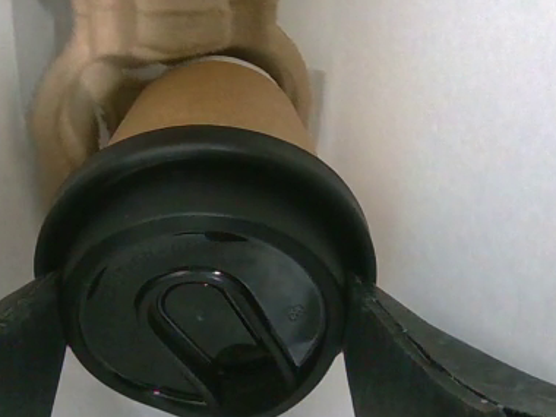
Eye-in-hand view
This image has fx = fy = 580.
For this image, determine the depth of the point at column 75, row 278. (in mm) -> ~128 mm
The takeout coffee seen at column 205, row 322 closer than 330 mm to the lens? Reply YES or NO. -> YES
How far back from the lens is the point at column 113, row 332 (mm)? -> ~139 mm
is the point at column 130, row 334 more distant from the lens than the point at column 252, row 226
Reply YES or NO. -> YES
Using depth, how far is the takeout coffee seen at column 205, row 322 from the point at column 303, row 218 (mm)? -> ~36 mm
